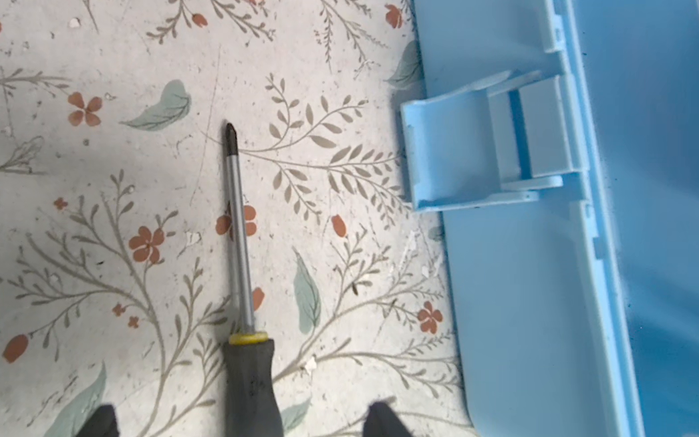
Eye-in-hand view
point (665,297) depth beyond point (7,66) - 18.3 centimetres
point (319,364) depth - 19.1 centimetres
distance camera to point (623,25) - 30.2 centimetres
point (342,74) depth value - 20.8 centimetres
